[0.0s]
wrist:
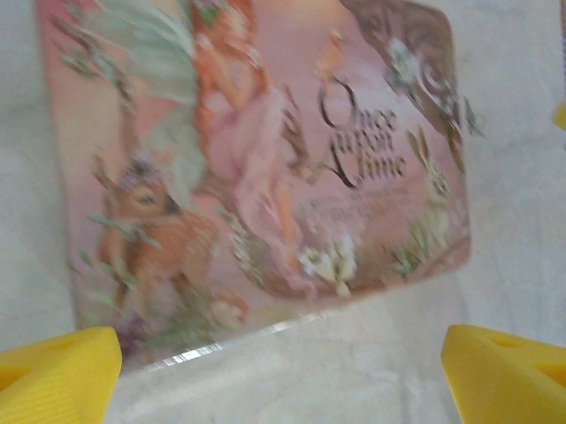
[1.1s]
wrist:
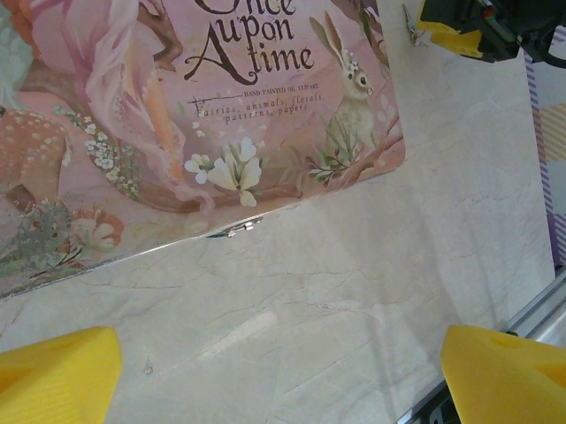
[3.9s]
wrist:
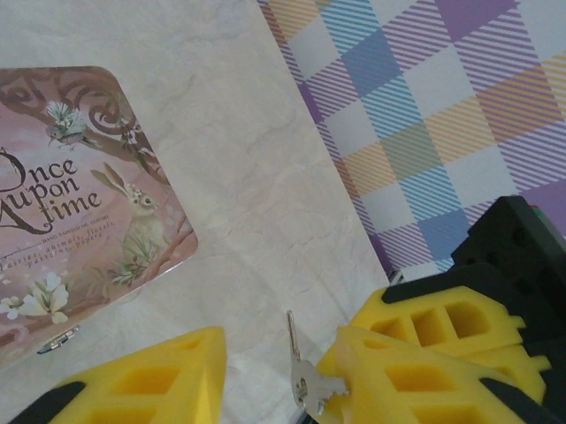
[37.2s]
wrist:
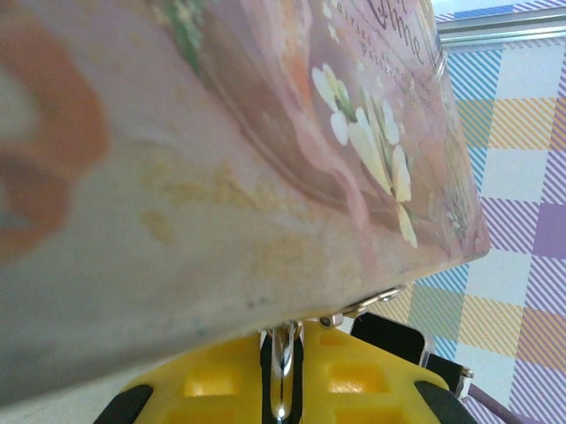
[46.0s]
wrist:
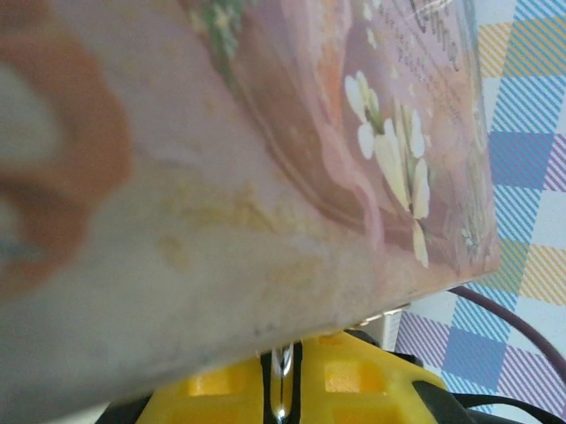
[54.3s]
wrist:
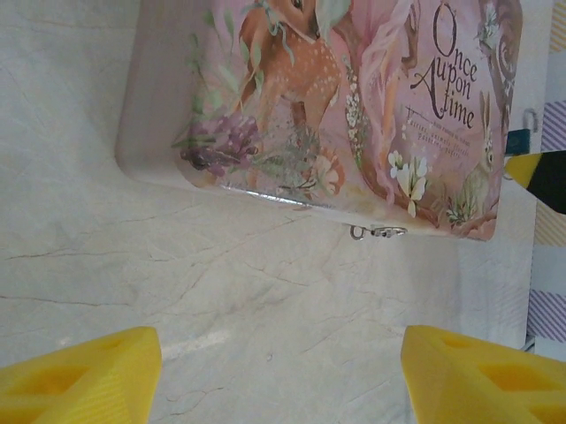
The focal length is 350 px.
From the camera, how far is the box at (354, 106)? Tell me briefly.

5.6 in or so.

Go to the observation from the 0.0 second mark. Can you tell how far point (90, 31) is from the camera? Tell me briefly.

About 5.0 in.

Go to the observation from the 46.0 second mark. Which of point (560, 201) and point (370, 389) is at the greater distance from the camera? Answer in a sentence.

That's point (560, 201).

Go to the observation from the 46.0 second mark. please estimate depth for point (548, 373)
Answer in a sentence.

The camera is 21.7 in from point (548, 373).

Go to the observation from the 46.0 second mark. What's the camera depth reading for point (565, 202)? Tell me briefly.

20.9 in or so.

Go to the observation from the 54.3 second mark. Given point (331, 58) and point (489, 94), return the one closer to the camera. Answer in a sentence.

Point (331, 58) is the nearer one.

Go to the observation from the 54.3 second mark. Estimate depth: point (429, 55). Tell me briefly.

Roughly 7.1 in.

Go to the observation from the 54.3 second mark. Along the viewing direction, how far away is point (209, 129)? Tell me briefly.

4.0 in, roughly.

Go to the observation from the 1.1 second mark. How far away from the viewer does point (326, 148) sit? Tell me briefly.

Somewhere near 7.5 in.

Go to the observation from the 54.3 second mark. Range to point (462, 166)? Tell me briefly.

8.4 in.

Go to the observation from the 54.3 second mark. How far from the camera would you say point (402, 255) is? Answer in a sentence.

It's roughly 13.1 in from the lens.

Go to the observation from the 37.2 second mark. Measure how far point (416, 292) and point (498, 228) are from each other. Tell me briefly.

approx 7.2 in

